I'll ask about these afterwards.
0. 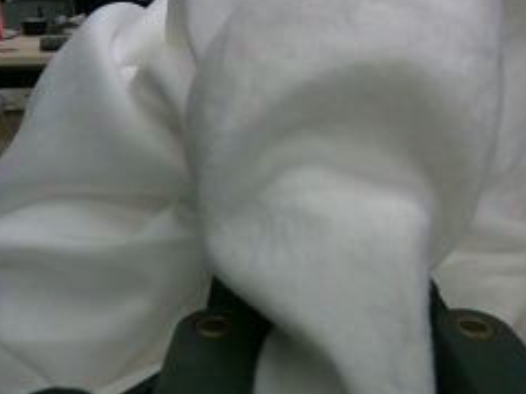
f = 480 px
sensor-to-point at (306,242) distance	71mm
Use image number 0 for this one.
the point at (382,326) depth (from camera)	66mm
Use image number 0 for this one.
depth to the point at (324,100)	77mm
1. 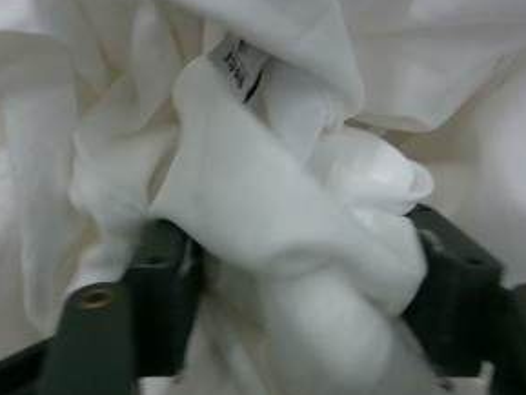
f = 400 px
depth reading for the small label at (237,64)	84mm
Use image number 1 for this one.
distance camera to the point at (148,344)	74mm
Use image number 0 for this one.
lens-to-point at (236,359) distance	65mm
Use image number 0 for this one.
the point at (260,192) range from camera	78mm
